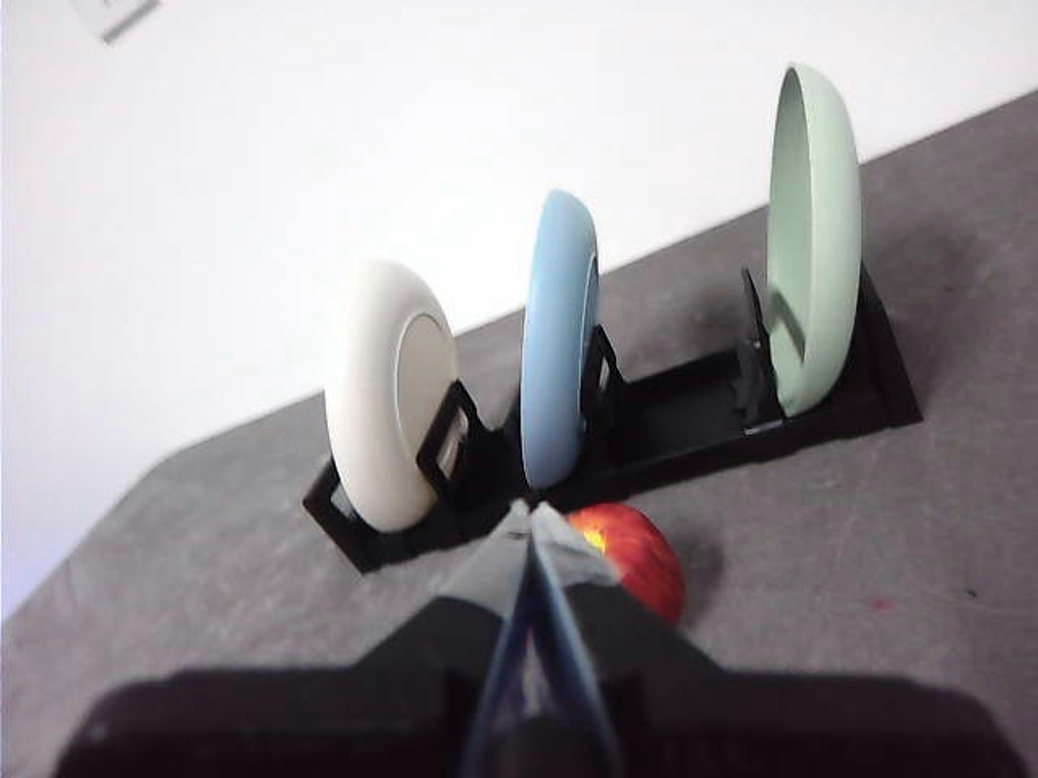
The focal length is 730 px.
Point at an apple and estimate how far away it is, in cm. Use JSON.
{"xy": [636, 559], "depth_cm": 34.2}
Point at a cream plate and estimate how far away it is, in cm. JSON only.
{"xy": [386, 397], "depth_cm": 46.0}
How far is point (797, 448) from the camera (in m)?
0.433
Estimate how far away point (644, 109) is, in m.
0.720
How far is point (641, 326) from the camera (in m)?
0.663
